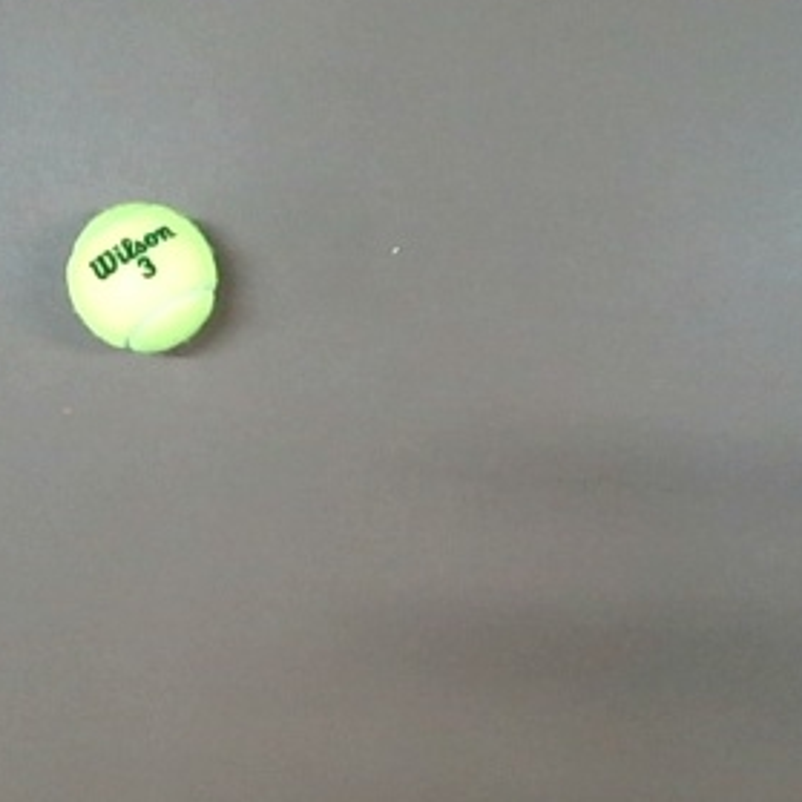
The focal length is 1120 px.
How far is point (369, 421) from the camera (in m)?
0.572
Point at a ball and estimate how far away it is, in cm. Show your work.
Pixel: (139, 271)
Opposite edges: (89, 224), (196, 331)
Size in pixels = √((196 - 89)² + (331 - 224)²) = 151 px
True size ≈ 6.7 cm
Distance from the camera = focal length × true size / size in pixels = 1120 × 6.7 / 151 = 49.7 cm
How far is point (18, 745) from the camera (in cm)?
59.9
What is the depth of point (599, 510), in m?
0.584
